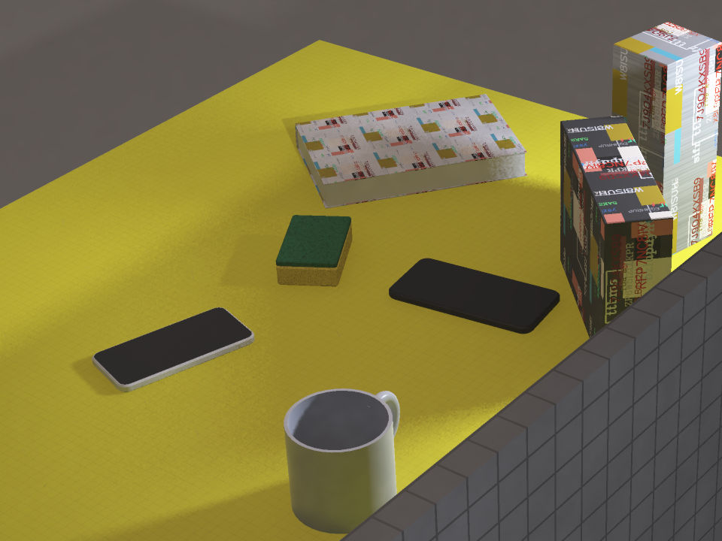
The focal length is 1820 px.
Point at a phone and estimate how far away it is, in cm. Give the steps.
Position in the image: (172, 349)
Edges: (104, 375), (241, 322)
Size in the image = sqrt((241 - 104)^2 + (375 - 322)^2) = 147 px
True size: about 14.3 cm
Depth = focal length * true size / size in the image = 1820 * 14.3 / 147 = 177.0 cm
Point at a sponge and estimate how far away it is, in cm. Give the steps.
Position in the image: (314, 250)
Edges: (280, 249), (348, 251)
Size in the image = sqrt((348 - 280)^2 + (251 - 249)^2) = 68 px
True size: about 6.9 cm
Depth = focal length * true size / size in the image = 1820 * 6.9 / 68 = 184.7 cm
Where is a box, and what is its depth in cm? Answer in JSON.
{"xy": [609, 219], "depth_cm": 156.5}
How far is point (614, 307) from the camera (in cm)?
160.5
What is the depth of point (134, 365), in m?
1.677
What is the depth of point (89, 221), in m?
1.935
